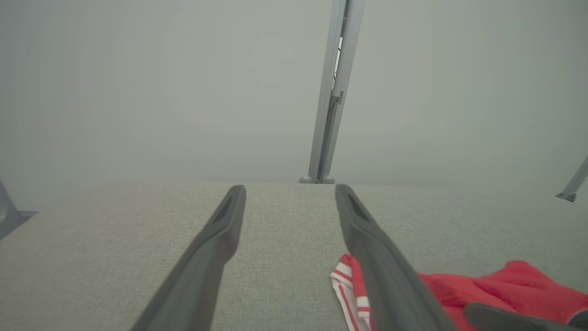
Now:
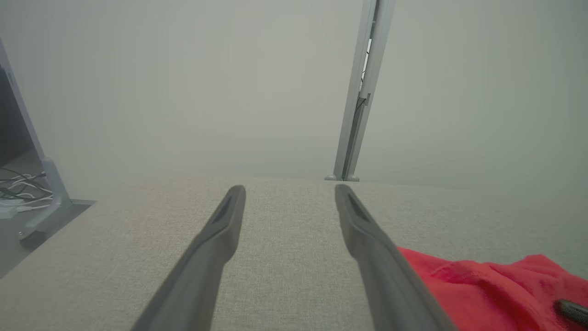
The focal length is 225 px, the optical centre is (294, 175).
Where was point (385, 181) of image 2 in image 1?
[360, 181]
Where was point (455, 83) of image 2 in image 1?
[426, 82]
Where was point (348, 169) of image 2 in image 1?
[323, 170]
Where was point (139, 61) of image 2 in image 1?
[88, 55]
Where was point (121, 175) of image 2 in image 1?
[73, 182]
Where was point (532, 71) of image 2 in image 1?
[499, 70]
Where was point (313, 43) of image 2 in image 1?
[282, 38]
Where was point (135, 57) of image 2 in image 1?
[84, 50]
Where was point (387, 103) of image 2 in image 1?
[360, 102]
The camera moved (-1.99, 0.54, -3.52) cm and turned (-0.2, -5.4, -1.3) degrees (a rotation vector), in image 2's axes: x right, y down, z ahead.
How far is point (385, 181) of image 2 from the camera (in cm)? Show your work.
In image 1: (360, 181)
Lens distortion: small
Without the rotation = (360, 181) rotated by (0.2, 5.4, 1.3) degrees = (384, 182)
Disparity in x = 384 - 385 = -1 px, too small to triangulate
Depth by eye ≈ 77.1 cm
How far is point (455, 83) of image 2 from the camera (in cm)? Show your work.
In image 1: (426, 82)
Lens distortion: small
Without the rotation = (426, 82) rotated by (0.2, 5.4, 1.3) degrees = (459, 79)
Disparity in x = 459 - 455 = 4 px, too small to triangulate
Depth by eye ≈ 62.8 cm
